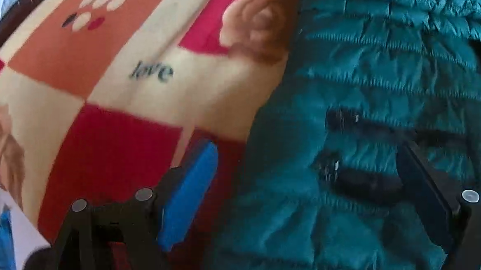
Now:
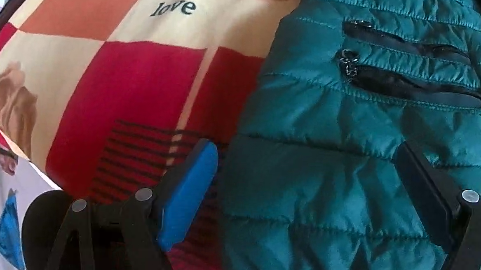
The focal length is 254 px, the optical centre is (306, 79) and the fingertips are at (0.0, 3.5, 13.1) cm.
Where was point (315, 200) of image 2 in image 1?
out of view
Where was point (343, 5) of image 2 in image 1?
[330, 86]
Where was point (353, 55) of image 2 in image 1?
[334, 157]
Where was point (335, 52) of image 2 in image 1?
[315, 153]
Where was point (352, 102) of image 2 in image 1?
[328, 218]
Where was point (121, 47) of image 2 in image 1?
[100, 112]
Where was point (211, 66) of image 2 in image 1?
[187, 149]
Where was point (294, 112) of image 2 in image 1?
[267, 230]
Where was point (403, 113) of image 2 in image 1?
[384, 223]
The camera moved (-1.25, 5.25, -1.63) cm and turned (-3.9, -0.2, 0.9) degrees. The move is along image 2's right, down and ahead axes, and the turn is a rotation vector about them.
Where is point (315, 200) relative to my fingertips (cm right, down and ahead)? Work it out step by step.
Match in image 1: out of view, so can't triangulate
Depth by eye: about 11.0 cm
Right of the camera: about 0.4 cm
Down from the camera: about 5.7 cm
Offset = (right, down, depth) - fingertips = (0.4, 5.7, 11.0) - (0.0, 3.5, 13.1) = (0.4, 2.2, -2.1) cm
Would closing now pinch that exact spot? maybe
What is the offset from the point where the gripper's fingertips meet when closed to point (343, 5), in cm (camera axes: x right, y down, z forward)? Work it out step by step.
Match in image 1: (330, 86)
Lens distortion: small
Without the rotation = (330, 86) rotated by (3.9, 0.2, -0.9) degrees = (331, 68)
Parallax in y = 68 - 5 = 63 px
Pixels from centre = 68 - 79 = -11 px
Depth = (focal length * move down - pixels from centre * move ahead) / parallax = (254 * 5.25 - (-11) * (-1.63)) / 63 = (1333.5 - 17.93) / 63 = 1315.57 / 63 = 20.9 cm
Right of the camera: about 3.2 cm
Down from the camera: about -6.3 cm
Offset = (right, down, depth) - fingertips = (3.2, -6.3, 20.9) - (0.0, 3.5, 13.1) = (3.2, -9.8, 7.8) cm
Would closing now pinch that exact spot? no
